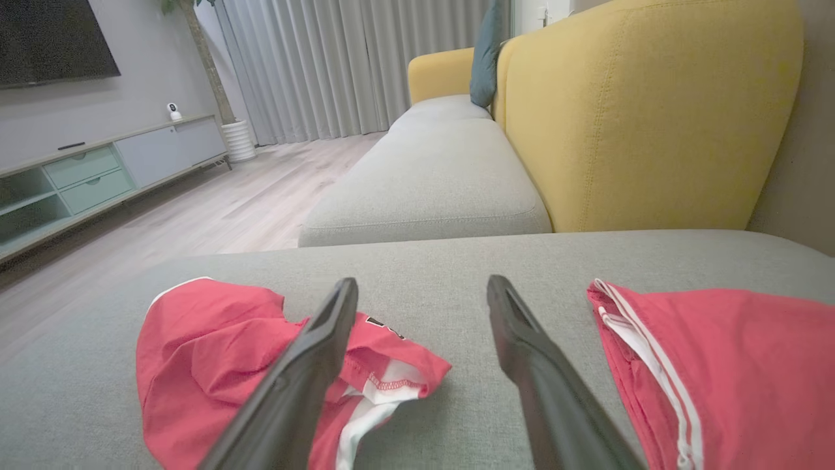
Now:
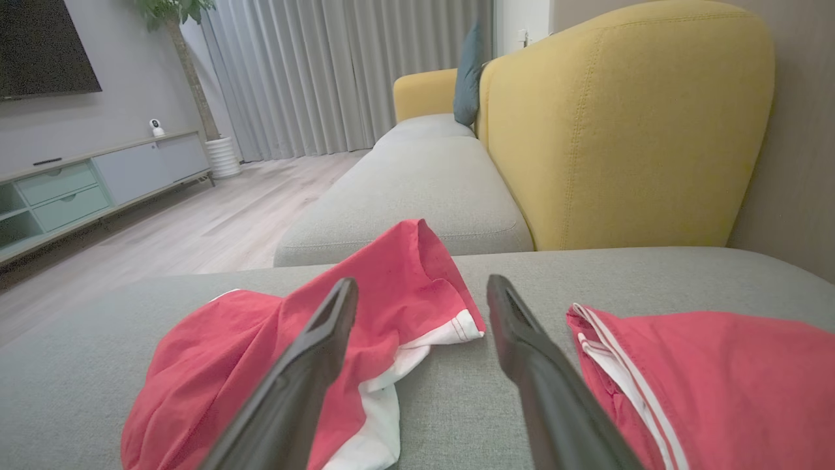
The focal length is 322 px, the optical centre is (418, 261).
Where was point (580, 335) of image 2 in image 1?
[601, 309]
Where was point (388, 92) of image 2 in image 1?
[402, 73]
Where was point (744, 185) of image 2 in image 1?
[766, 169]
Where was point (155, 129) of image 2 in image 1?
[172, 113]
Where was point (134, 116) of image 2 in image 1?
[152, 100]
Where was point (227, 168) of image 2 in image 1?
[243, 151]
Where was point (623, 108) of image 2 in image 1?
[647, 90]
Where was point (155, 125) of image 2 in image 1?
[172, 109]
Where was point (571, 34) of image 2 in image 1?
[595, 15]
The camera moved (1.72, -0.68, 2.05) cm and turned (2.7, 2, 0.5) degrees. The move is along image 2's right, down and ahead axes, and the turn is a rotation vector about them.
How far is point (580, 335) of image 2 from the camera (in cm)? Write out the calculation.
In image 1: (601, 309)
Lens distortion: small
Corrected for the turn = (601, 309) rotated by (-2.7, -2, -0.5) degrees = (588, 322)
Parallax in y = 322 − 335 = -13 px
Pixels from centre = 322 − 261 = 61 px
Depth = (focal length × move down − pixels from centre × move ahead) ÷ parallax = (322 × (-0.68) − 61 × 2.05) ÷ (-13) = (-218.96 − 125.05) ÷ (-13) = -344.01 ÷ (-13) = 26.5 cm
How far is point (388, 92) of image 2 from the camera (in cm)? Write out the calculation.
In image 1: (402, 73)
Lens distortion: small
Corrected for the turn = (402, 73) rotated by (-2.7, -2, -0.5) degrees = (390, 93)
Parallax in x = 390 − 388 = 2 px, too small to triangulate
Depth by eye ≈ 346.1 cm
